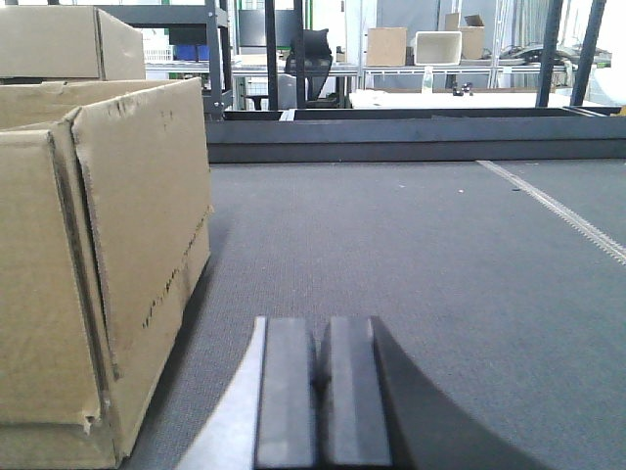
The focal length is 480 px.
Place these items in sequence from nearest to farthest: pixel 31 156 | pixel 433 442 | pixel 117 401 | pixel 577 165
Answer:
pixel 433 442
pixel 31 156
pixel 117 401
pixel 577 165

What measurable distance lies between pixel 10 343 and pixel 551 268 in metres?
0.50

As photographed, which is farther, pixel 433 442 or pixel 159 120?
pixel 159 120

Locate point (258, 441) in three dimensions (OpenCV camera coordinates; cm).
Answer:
(-0.8, 3.3, 7.3)

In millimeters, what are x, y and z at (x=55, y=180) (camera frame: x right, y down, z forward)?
(-115, -18, 218)

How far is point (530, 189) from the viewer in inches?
31.67

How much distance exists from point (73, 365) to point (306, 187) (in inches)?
23.65

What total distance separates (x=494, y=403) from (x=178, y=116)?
1.069 feet

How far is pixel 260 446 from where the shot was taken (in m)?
0.07

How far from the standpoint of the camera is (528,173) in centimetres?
89.4

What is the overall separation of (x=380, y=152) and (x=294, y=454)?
940mm

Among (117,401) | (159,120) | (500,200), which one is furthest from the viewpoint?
(500,200)

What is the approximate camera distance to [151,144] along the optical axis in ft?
1.07

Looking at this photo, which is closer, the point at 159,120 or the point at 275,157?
the point at 159,120

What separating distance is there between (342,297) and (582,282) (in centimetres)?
24.9

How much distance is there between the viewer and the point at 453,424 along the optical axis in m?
0.07

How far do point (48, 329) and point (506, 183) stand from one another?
0.76 meters

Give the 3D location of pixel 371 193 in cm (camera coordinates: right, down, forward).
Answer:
(9.7, -4.3, 78.9)

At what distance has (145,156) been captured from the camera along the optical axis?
0.31 meters

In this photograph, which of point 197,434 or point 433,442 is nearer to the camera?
point 433,442

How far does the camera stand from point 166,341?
1.216ft

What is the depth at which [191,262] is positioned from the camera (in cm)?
45.2

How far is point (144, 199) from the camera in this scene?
0.31m
